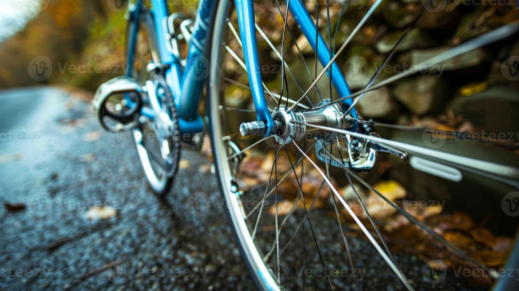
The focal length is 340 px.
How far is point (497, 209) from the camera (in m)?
0.555
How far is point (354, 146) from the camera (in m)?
0.396
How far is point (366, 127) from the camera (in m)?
0.395
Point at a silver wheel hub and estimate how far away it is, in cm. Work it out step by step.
Location: (313, 116)
Endpoints: (274, 126), (351, 122)
Apparent size = √((351 − 274)² + (126 − 122)²) = 77 px
Real size ≈ 9.1 cm
Depth = focal length × real size ÷ apparent size = 340 × 9.1 ÷ 77 = 40.2 cm
